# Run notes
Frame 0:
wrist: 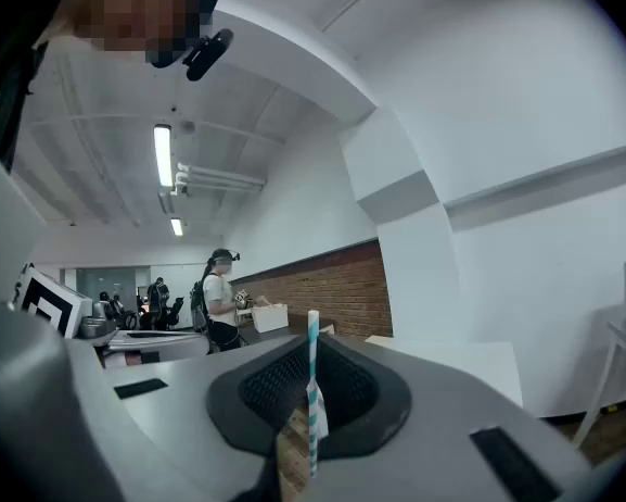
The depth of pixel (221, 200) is 3.25 m.
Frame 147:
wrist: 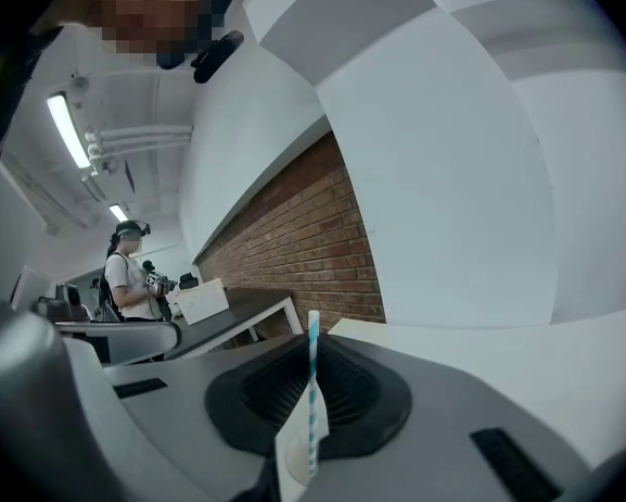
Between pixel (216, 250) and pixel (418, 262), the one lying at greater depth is pixel (216, 250).
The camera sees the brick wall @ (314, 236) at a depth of 0.78 m.
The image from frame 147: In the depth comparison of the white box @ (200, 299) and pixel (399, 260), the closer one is pixel (399, 260).
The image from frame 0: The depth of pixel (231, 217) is 4.13 m.
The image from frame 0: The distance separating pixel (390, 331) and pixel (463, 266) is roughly 0.69 m.
